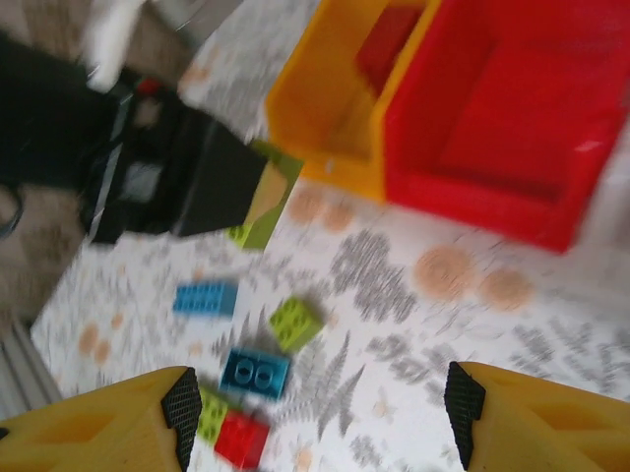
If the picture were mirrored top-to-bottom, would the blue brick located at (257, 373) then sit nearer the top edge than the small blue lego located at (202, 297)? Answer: yes
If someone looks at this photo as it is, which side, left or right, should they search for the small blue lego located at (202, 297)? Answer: left
